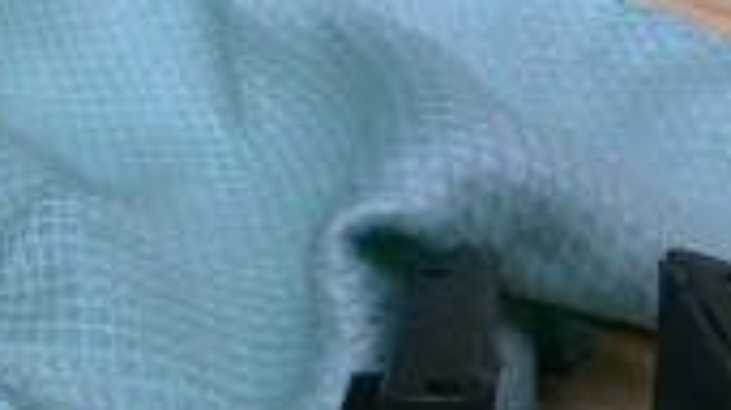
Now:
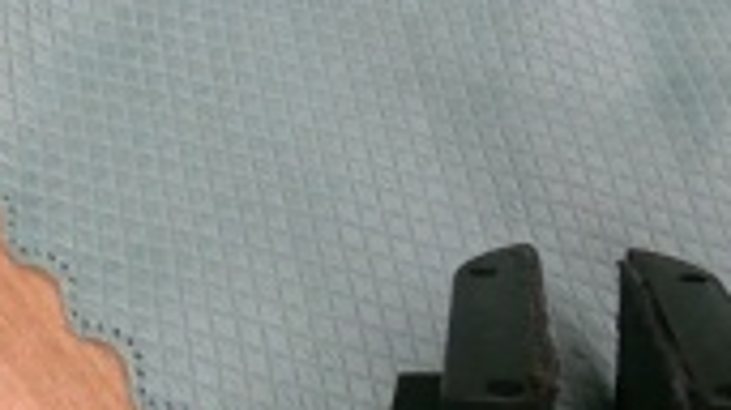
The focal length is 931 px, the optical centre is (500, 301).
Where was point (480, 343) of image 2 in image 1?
on the gripper
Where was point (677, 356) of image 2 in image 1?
on the gripper
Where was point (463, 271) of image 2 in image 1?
on the gripper
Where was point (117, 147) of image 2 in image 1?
out of view
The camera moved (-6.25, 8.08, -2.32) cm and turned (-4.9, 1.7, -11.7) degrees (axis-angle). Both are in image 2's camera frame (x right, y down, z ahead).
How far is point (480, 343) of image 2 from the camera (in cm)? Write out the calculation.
Same point in image 1: it moves with the camera, so can't triangulate
Estimated depth: about 8.2 cm
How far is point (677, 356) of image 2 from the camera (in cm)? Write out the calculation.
Same point in image 1: it moves with the camera, so can't triangulate
Estimated depth: about 8.0 cm
